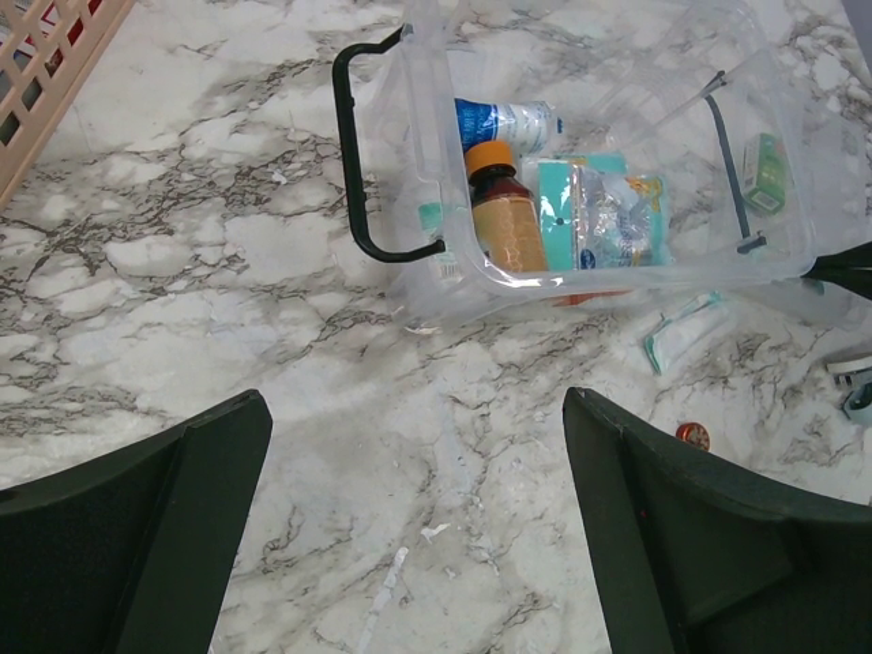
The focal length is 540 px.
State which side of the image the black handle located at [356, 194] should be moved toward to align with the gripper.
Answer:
right
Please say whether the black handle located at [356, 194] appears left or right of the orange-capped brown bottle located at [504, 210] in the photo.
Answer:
left
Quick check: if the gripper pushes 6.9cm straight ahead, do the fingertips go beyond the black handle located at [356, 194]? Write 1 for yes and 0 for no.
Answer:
0
